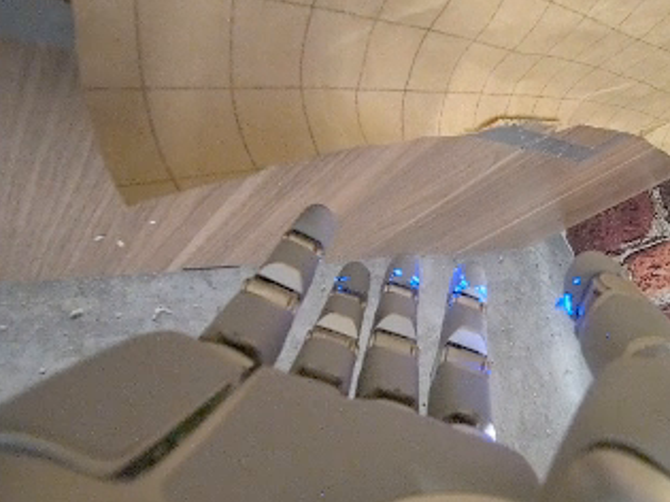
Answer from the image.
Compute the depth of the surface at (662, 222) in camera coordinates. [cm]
about 53.4 cm

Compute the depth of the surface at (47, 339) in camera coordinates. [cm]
about 34.6 cm

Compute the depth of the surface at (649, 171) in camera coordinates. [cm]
about 46.7 cm

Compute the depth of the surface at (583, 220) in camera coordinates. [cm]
about 61.8 cm

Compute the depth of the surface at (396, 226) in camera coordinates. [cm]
about 43.0 cm

